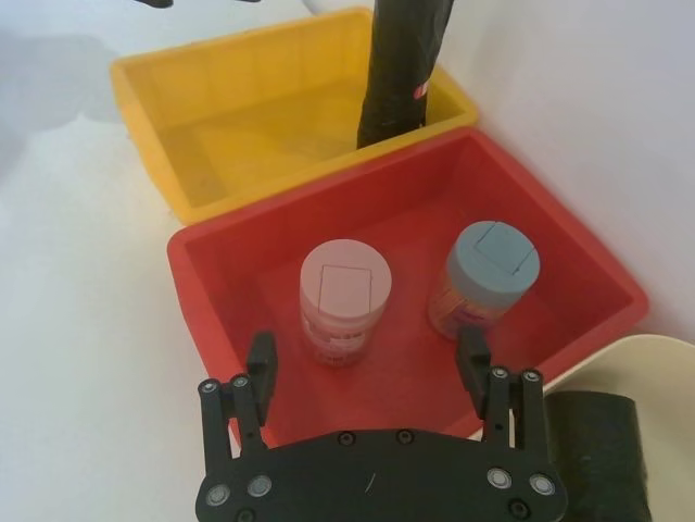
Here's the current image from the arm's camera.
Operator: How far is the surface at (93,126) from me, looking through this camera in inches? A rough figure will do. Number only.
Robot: 15
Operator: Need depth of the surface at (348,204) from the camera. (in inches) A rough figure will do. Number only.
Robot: 12
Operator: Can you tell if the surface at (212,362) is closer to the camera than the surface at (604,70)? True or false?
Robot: True
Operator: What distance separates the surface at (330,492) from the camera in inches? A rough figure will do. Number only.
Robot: 4
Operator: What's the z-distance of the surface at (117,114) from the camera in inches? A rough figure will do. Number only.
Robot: 15
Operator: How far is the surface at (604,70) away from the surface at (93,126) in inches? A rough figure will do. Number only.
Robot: 16
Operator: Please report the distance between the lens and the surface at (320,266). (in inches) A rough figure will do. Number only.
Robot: 9
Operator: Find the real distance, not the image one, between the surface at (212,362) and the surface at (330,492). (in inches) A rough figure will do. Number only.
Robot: 5
